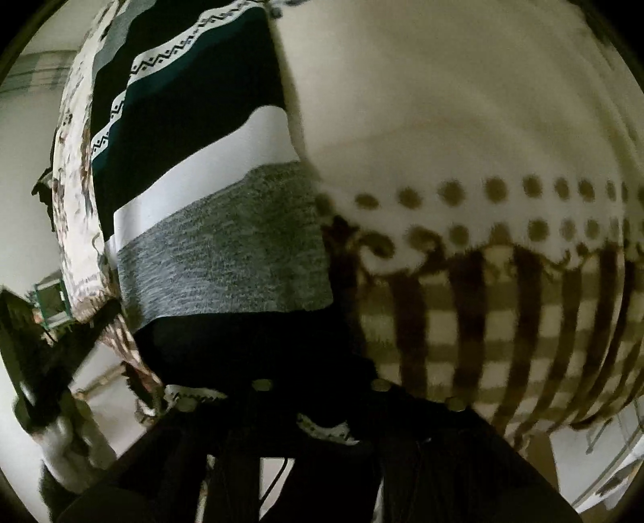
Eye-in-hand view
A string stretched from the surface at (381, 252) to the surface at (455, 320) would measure 40 mm.
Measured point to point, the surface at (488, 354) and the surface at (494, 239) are 48 mm apart.
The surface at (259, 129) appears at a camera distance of 93 mm.
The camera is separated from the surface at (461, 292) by 85 mm.
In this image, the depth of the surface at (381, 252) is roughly 93 mm.
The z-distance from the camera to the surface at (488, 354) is 85 mm.
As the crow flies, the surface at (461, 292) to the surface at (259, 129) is 107 mm.
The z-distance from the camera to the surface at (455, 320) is 88 mm.
